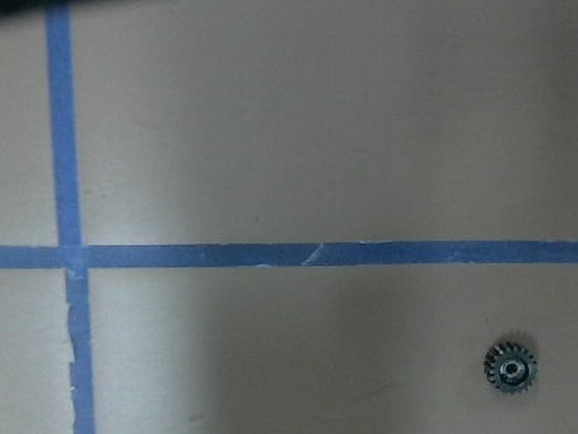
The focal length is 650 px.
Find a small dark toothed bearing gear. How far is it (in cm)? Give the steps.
Position in the image: (510, 366)
Opposite edges: (484, 366), (536, 366)
Span in the image = 536 − 484 = 52 px
True span ≈ 2.3 cm
Depth = focal length × true span / span in the image = 650 × 2.3 / 52 = 28.7 cm
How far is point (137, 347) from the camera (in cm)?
28.9
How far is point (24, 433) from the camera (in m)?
0.294
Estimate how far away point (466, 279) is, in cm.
28.6
